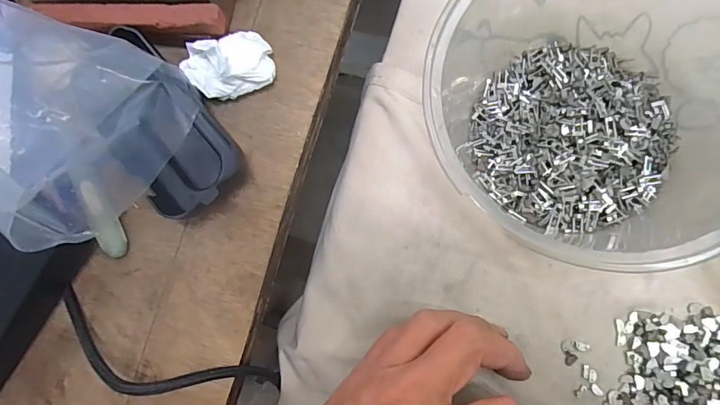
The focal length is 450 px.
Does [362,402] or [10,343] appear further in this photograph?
[10,343]

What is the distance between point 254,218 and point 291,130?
51 millimetres

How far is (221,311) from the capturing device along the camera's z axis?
0.774 ft

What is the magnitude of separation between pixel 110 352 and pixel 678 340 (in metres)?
0.288

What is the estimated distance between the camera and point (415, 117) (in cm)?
26.1

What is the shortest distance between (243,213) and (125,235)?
6.9 centimetres

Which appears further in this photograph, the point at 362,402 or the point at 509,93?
the point at 509,93

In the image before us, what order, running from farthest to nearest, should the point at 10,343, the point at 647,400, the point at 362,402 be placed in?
1. the point at 10,343
2. the point at 647,400
3. the point at 362,402

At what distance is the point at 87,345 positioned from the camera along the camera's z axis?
23.4 cm

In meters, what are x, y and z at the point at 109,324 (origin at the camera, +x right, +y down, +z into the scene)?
(-0.138, 0.067, 0.246)

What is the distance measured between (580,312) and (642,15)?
16.5cm

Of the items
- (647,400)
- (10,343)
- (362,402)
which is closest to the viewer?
(362,402)

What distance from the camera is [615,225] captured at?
0.221 metres

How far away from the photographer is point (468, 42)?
263 mm

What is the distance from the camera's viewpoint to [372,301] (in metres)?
0.246

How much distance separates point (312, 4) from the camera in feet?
0.812

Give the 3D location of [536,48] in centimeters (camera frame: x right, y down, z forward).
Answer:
(9.6, -8.4, 24.3)

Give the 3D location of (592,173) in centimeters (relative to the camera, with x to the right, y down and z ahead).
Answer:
(11.4, -1.4, 21.9)

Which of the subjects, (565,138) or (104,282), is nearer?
(565,138)

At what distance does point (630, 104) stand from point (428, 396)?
17.4 cm

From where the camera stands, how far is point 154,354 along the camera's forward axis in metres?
0.240

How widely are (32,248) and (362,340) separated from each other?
0.157 m

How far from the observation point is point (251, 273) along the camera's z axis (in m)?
0.236
